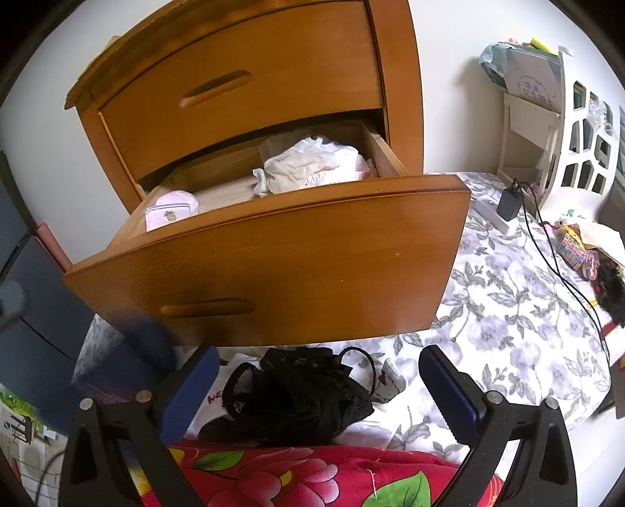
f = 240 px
Question: How far away does the surface at (211, 178) sit from the point where this was shot (inches)? A rough figure will do.
Answer: The camera is 16 in from the surface at (211, 178).

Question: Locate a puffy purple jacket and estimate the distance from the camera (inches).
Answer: There isn't a puffy purple jacket in this view.

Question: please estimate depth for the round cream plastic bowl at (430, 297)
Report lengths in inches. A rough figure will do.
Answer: I don't see the round cream plastic bowl anywhere in the frame.

Question: Could you tell me how far apart the surface at (200, 128) and the drawer at (273, 265) really are (inches)? A rough figure will do.
Answer: Approximately 9 in.

Question: Okay, the surface at (301, 94) versus the surface at (457, 266): which one's closer to the camera?
Answer: It looks like the surface at (301, 94) is nearer.

